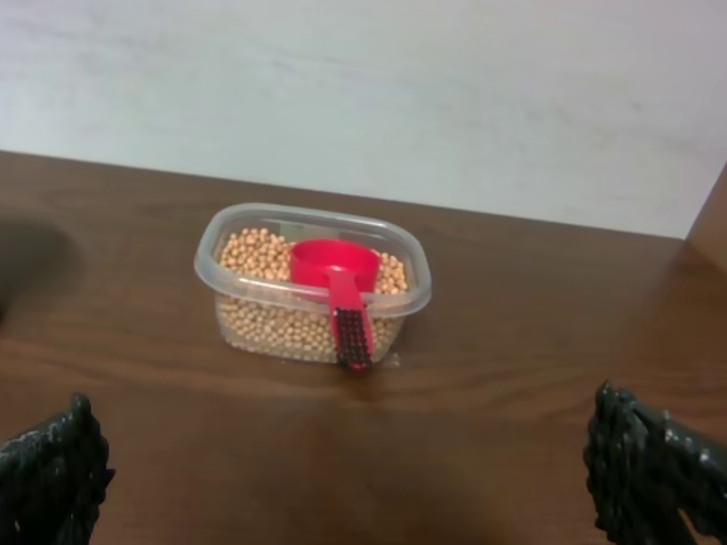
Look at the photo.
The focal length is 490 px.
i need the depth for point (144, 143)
55.6 centimeters
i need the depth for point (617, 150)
64.6 centimeters
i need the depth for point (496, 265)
53.3 centimeters
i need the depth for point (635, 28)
57.3 centimeters
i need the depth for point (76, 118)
53.3 centimeters
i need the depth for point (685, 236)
72.8 centimeters
